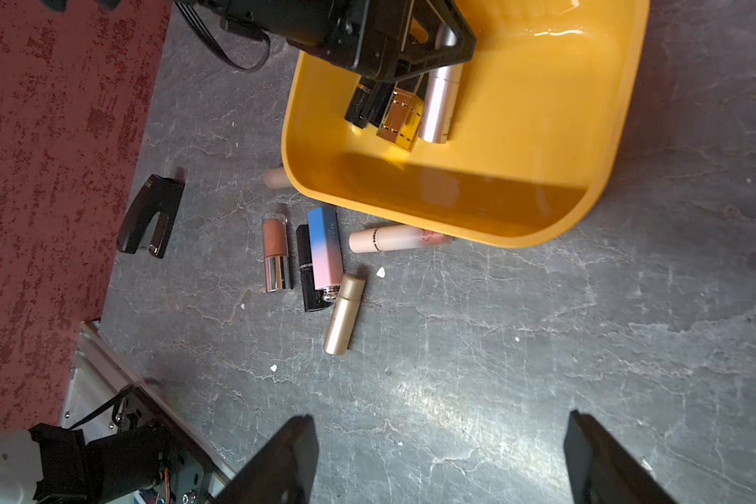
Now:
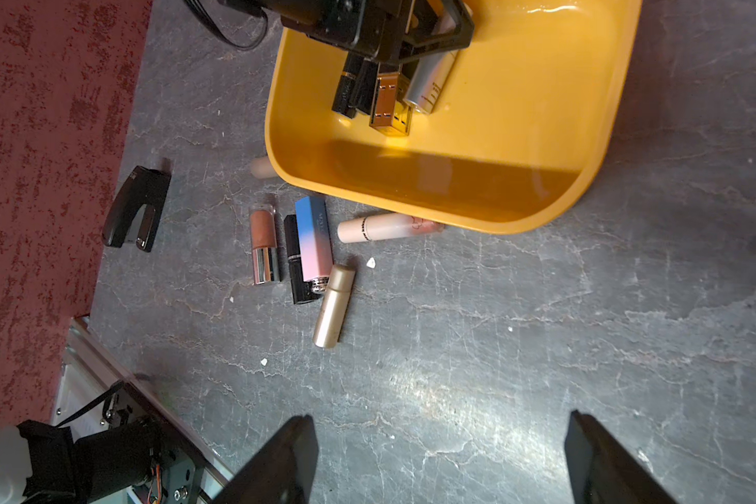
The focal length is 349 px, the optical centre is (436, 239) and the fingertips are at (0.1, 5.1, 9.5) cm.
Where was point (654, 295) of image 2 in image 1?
[657, 308]
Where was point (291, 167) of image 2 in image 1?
[304, 178]
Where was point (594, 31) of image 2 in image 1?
[599, 54]
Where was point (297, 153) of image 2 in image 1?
[310, 165]
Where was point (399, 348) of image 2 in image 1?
[407, 356]
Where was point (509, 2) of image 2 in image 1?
[517, 25]
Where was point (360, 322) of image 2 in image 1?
[369, 330]
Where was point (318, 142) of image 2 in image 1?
[330, 155]
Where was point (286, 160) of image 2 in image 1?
[299, 171]
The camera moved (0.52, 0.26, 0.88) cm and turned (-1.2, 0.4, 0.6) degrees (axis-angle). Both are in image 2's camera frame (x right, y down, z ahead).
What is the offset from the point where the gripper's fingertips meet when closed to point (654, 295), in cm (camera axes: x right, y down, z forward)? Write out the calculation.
Match in image 1: (657, 308)
Lens distortion: small
Corrected for the turn = (657, 308) rotated by (1.2, -0.4, -0.6) degrees = (653, 298)
Parallax in y = 298 − 295 = 3 px, too small to triangulate
Estimated depth ≈ 20.0 cm
Right of the camera ≈ 12.5 cm
Down from the camera ≈ 3.0 cm
From the fingertips = (right, down, depth) − fingertips = (12.5, 3.0, 20.0) − (0.1, 5.1, 9.5) = (12.4, -2.1, 10.5) cm
Would the fingertips close on that exact spot? no
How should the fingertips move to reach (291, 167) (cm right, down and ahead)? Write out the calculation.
Match in image 1: (304, 178)
Lens distortion: small
Corrected for the turn = (304, 178) rotated by (1.2, -0.4, -0.6) degrees = (300, 172)
Parallax in x = 300 − 291 = 9 px, too small to triangulate
Estimated depth ≈ 26.4 cm
Right of the camera ≈ -11.0 cm
Down from the camera ≈ -5.1 cm
From the fingertips = (right, down, depth) − fingertips = (-11.0, -5.1, 26.4) − (0.1, 5.1, 9.5) = (-11.1, -10.2, 16.9) cm
Would the fingertips close on that exact spot? no
